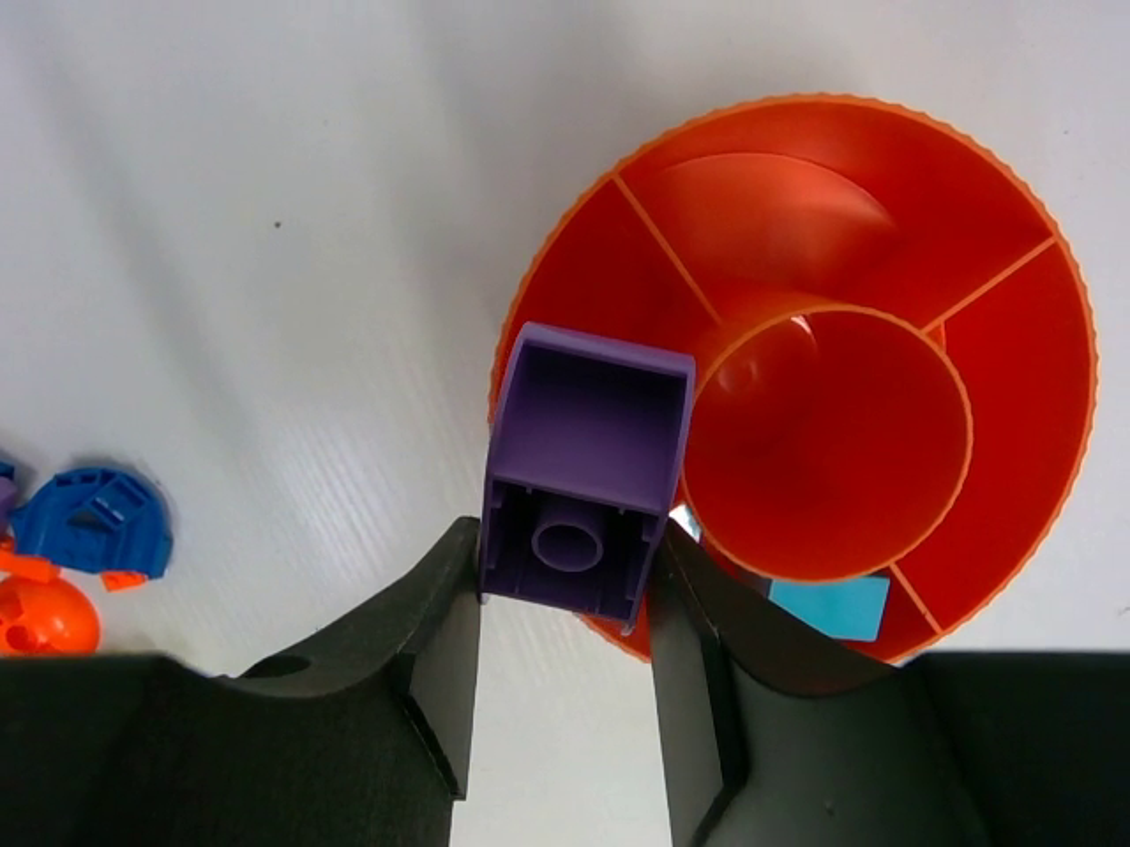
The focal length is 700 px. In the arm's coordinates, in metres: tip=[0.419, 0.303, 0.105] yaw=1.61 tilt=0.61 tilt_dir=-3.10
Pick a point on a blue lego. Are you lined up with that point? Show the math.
Blue lego: pixel (96, 519)
Going straight down, the gripper lands at: (564, 532)
Gap right in the image ≈ -0.182 m
Gap up in the image ≈ -0.038 m
Image right, in the arm's axes = (cos(yaw), sin(yaw)) = (cos(1.61), sin(1.61)) = (-0.039, 0.999)
Image up, in the arm's axes = (-sin(yaw), cos(yaw)) = (-0.999, -0.039)
Move = gap right * image right + gap up * image up = -0.182 * (-0.039, 0.999) + (-0.038) * (-0.999, -0.039) = (0.045, -0.180) m
New position = tip + move = (0.419, 0.303) + (0.045, -0.180) = (0.464, 0.123) m
Length of the move = sqrt(0.045^2 + (-0.180)^2) = 0.186 m
Lined up (within 0.02 m)? 0.186 >= 0.02, so no
